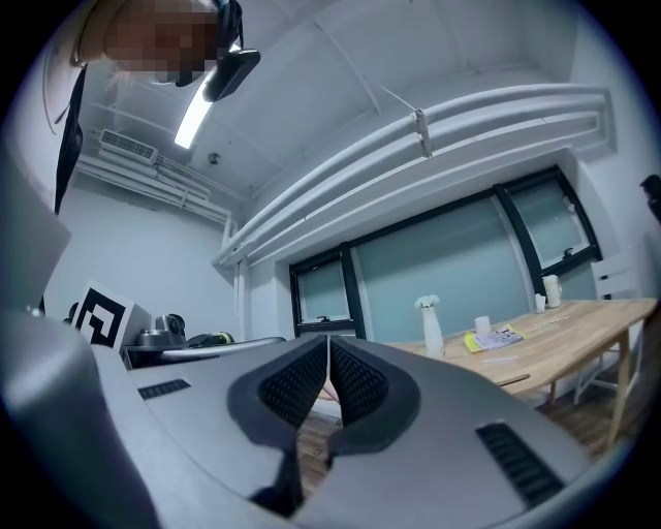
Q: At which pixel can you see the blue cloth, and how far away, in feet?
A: not in frame
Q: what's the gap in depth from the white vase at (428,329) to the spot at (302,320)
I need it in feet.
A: 4.0 feet
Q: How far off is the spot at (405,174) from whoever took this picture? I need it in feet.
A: 3.7 feet
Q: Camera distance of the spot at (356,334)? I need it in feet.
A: 4.7 feet
